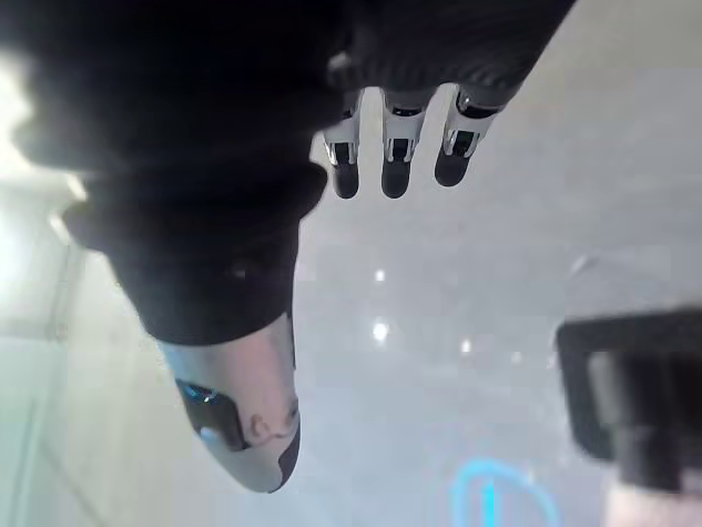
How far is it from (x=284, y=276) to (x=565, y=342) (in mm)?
165

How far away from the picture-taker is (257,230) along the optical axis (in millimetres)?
52

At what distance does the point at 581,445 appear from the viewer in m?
0.152

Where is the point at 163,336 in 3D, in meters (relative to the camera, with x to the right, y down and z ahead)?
(-0.034, 0.013, 0.060)

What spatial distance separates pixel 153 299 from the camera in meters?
0.055

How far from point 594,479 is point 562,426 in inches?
0.92

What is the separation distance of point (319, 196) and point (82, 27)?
0.122ft

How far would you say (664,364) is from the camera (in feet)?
0.463

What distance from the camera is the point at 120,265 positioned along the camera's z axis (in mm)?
52

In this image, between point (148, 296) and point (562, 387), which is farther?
point (562, 387)

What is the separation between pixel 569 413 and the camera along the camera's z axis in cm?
15.9

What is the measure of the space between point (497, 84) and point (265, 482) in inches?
4.15

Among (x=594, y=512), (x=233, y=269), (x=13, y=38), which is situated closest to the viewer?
(x=13, y=38)

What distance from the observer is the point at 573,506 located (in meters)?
0.148

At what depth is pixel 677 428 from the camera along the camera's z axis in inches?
5.18

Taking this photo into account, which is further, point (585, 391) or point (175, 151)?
point (585, 391)

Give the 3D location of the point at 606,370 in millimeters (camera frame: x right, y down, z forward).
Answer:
(116, 49, 153)

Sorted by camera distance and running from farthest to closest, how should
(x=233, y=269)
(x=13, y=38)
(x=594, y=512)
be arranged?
(x=594, y=512), (x=233, y=269), (x=13, y=38)

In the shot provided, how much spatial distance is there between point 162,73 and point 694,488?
202 mm

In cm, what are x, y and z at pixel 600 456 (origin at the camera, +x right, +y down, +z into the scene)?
(11.0, 8.5, 14.6)

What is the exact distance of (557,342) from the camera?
6.73 inches

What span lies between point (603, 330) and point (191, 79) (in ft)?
0.624

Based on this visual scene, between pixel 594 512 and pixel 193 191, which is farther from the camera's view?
pixel 594 512
